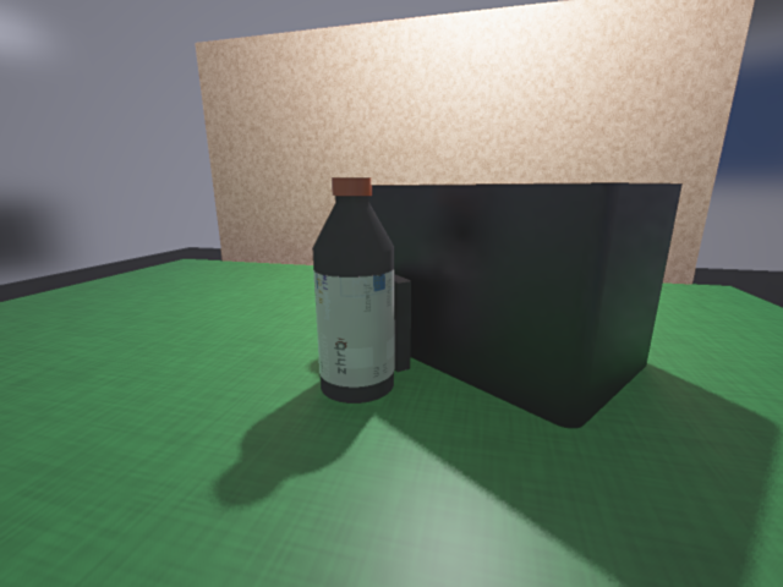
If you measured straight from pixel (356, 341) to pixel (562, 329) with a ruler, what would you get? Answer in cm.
14.6

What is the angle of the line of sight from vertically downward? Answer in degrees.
74

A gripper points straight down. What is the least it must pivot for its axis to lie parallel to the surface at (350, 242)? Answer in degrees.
29

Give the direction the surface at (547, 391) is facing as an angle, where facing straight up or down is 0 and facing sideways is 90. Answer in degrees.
90

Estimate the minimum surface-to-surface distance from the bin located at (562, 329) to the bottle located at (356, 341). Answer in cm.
3.9

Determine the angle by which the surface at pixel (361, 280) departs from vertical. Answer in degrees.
1

